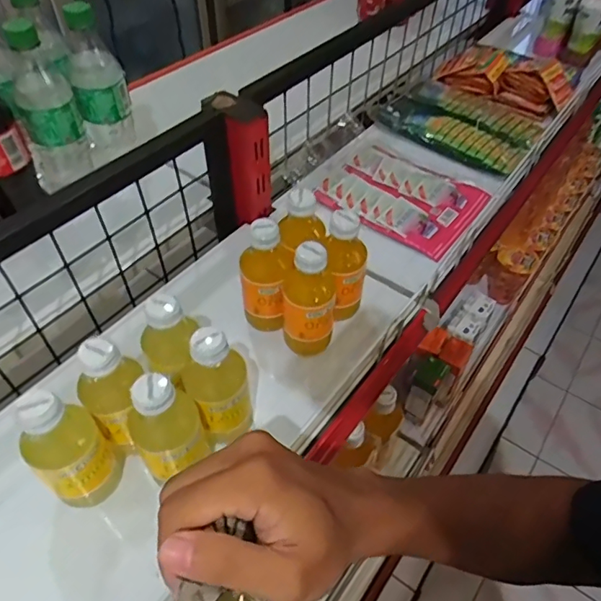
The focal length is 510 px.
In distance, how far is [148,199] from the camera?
0.688 meters

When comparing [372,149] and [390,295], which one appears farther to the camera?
[372,149]

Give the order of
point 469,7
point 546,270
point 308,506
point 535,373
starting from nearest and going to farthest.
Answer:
1. point 308,506
2. point 469,7
3. point 546,270
4. point 535,373

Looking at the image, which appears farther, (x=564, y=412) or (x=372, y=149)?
(x=564, y=412)

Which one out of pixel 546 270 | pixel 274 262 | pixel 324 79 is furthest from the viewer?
pixel 546 270

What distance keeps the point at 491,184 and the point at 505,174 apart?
35 mm

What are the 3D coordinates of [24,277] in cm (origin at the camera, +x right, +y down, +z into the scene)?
(-30.2, -2.5, 57.1)

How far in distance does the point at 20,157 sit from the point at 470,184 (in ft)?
1.792

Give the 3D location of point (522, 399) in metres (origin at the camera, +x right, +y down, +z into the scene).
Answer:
(0.730, 0.325, 1.644)

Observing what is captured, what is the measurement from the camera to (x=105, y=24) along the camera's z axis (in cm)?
168.7

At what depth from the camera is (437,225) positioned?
64.7 cm

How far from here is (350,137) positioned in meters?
0.754

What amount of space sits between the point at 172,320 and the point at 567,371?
1695 millimetres

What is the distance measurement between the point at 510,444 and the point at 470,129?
3.754ft

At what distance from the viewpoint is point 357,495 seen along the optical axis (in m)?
0.290

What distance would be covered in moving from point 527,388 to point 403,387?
1.034m

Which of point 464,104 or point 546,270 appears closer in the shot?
point 464,104

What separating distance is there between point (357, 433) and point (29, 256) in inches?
16.21

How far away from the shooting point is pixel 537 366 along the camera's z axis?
1.691 meters

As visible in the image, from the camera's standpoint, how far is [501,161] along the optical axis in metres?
0.708

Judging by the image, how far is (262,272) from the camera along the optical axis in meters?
0.490

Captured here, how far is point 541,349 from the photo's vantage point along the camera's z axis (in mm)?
1711

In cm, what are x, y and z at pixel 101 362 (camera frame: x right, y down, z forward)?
(-14.3, 4.4, 37.1)
